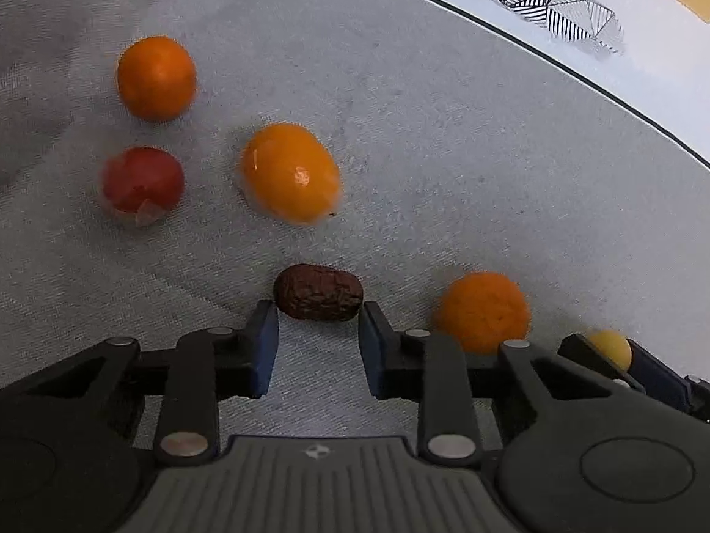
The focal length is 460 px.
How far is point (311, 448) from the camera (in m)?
0.06
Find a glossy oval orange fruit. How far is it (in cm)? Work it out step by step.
Pixel: (289, 173)
Edges: (254, 134), (327, 215)
Apparent span = sqrt((327 - 254)^2 + (215 - 134)^2) = 109 px
True span ≈ 4.2 cm
Depth = focal length * true span / apparent span = 460 * 4.2 / 109 = 17.7 cm
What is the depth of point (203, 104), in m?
0.21
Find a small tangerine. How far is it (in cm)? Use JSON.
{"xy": [155, 85], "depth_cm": 17.9}
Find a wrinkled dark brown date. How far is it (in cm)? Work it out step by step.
Pixel: (317, 292)
Edges: (273, 289), (363, 297)
Apparent span = sqrt((363 - 273)^2 + (297 - 289)^2) = 90 px
True span ≈ 3.4 cm
Depth = focal length * true span / apparent span = 460 * 3.4 / 90 = 17.4 cm
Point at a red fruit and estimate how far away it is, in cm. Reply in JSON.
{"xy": [143, 183], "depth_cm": 16.5}
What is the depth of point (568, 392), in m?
0.08
